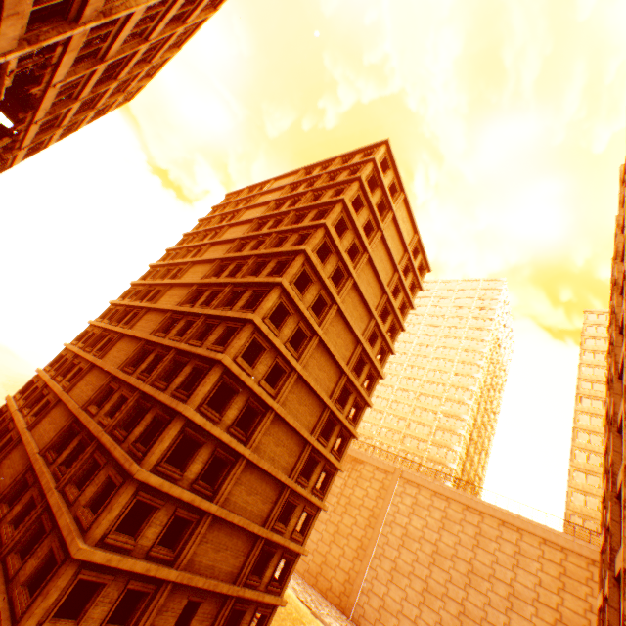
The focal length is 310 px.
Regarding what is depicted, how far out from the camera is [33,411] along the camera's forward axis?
24.7m

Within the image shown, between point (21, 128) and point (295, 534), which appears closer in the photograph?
point (21, 128)

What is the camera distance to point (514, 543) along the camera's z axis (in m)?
35.7

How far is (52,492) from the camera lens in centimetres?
1548

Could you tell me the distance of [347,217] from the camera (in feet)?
80.8

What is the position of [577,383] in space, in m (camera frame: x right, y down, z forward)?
(43.77, 11.73, 51.78)

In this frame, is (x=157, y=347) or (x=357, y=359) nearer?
(x=157, y=347)

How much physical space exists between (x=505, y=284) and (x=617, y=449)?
2702 inches

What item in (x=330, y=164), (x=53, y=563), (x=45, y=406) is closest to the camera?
(x=53, y=563)

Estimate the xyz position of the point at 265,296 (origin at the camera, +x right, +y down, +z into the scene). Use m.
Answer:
(-2.97, -1.01, 19.58)

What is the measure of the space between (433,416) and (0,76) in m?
65.4

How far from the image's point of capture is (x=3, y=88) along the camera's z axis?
1151cm

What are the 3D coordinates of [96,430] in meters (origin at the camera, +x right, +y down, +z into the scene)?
(-12.10, 6.58, 17.48)

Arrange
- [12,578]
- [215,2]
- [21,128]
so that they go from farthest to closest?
[215,2] > [21,128] > [12,578]

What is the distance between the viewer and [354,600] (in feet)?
127

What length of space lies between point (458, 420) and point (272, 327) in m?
51.0

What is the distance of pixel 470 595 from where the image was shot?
34.5 metres

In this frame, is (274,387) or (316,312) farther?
(316,312)

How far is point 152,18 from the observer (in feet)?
50.5

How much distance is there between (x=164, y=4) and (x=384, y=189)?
63.1 feet

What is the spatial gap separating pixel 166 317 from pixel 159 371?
6.51 metres

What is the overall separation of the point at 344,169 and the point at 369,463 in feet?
140

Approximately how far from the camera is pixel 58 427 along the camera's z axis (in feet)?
68.2
